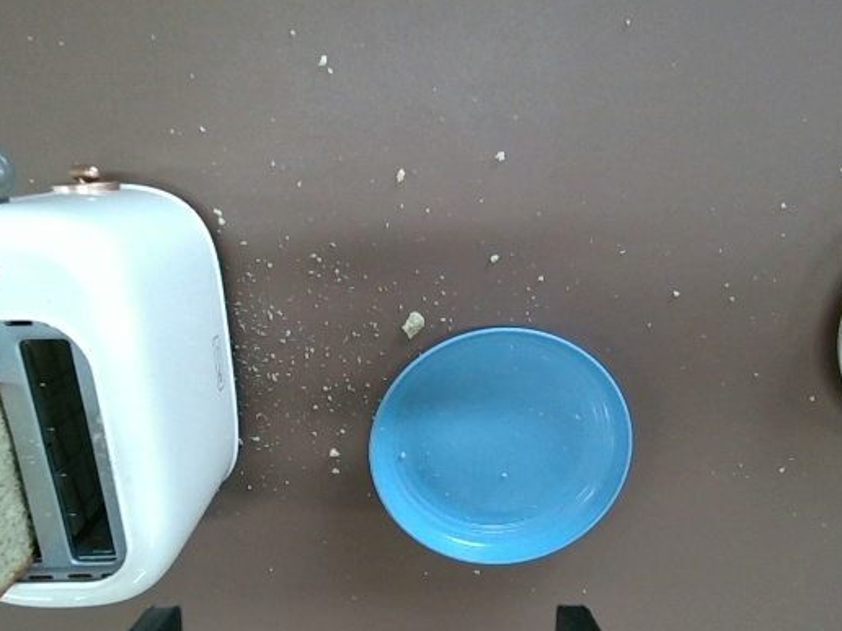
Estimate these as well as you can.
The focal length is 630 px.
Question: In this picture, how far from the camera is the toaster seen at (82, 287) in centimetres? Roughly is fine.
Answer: 29

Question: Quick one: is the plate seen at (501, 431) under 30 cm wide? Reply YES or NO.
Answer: YES

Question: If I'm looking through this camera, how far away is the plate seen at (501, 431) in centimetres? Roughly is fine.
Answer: 49

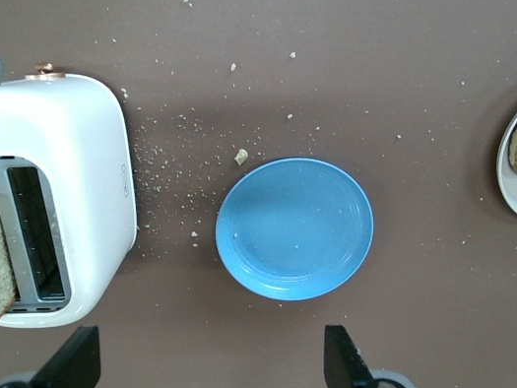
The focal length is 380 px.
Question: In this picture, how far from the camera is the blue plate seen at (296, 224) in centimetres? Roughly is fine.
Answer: 49

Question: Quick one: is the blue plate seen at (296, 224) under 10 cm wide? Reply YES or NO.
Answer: NO

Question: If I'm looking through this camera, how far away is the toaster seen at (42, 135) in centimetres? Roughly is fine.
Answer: 30

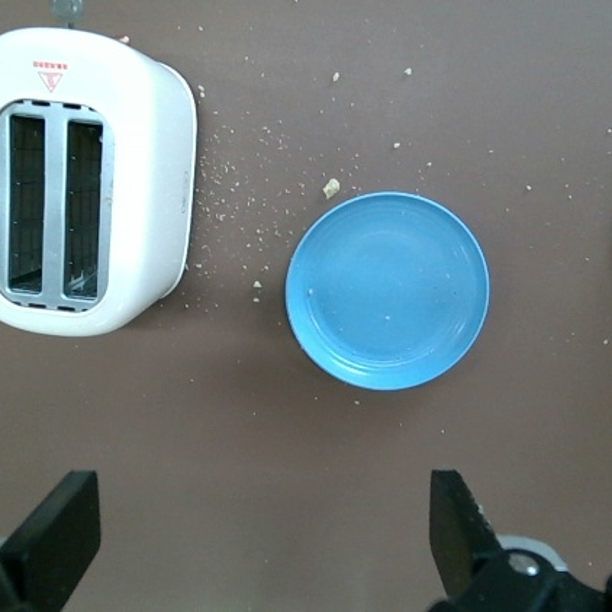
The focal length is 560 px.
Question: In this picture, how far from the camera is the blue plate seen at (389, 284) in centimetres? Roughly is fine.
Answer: 56

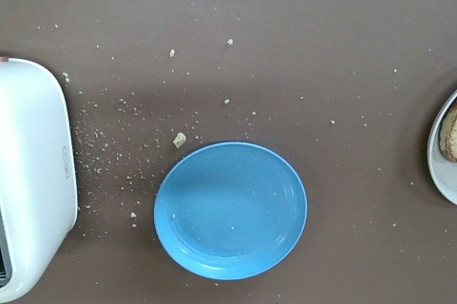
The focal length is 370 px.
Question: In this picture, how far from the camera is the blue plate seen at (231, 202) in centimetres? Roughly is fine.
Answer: 49

